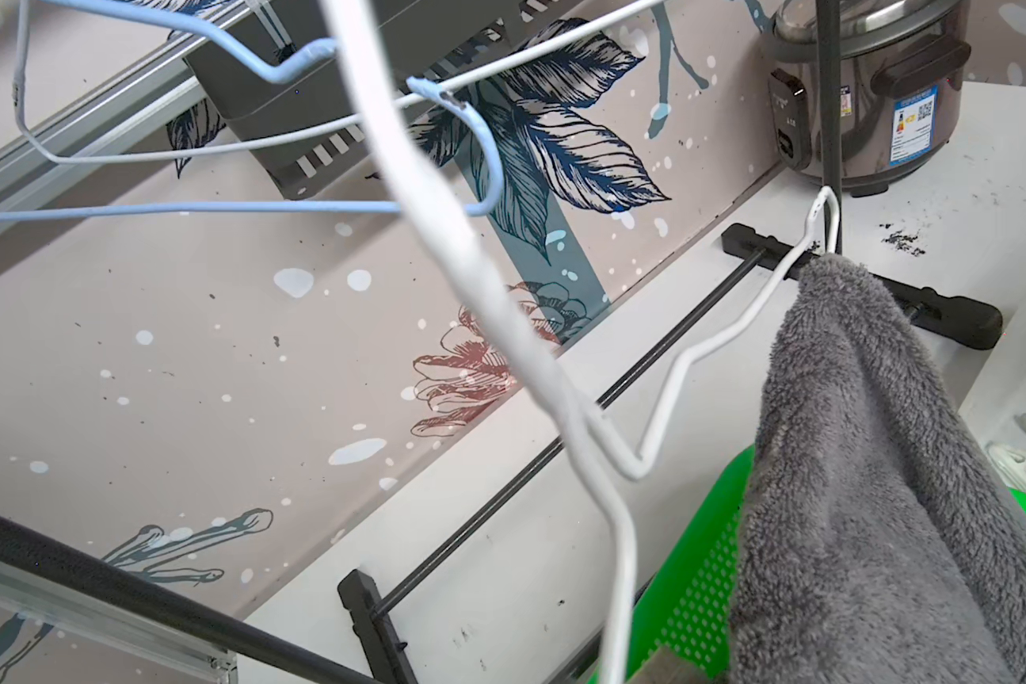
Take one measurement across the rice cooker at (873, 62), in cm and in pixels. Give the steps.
Real span ≈ 20.1 cm
Opposite edges: (763, 46), (962, 76)
Span in pixels = √((962 - 763)² + (76 - 46)²) = 201 px
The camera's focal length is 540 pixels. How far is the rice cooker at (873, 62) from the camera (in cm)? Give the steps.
Distance = focal length × real span / span in pixels = 540 × 20.1 / 201 = 54.0 cm
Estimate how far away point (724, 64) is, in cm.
67.8
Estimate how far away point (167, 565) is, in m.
0.593
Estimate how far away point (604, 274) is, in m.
0.723
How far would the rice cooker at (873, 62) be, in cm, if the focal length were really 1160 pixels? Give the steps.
Distance = focal length × real span / span in pixels = 1160 × 20.1 / 201 = 116.0 cm
